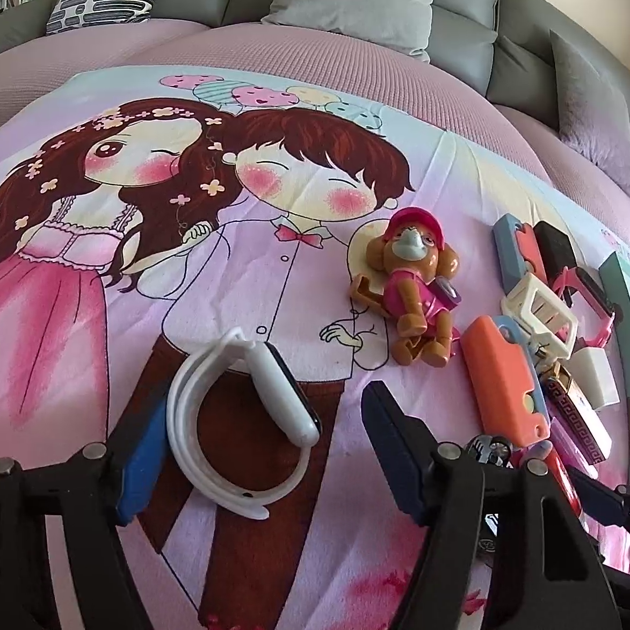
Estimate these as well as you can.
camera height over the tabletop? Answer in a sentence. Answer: The camera is 12.1 cm above the tabletop.
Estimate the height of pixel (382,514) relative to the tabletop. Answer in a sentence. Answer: Measured up from the tabletop, pixel (382,514) is at 0.0 cm.
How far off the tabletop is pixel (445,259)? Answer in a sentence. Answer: Relative to the tabletop, the height of pixel (445,259) is 2.5 cm.
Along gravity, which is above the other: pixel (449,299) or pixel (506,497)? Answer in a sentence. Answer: The one that's higher is pixel (506,497).
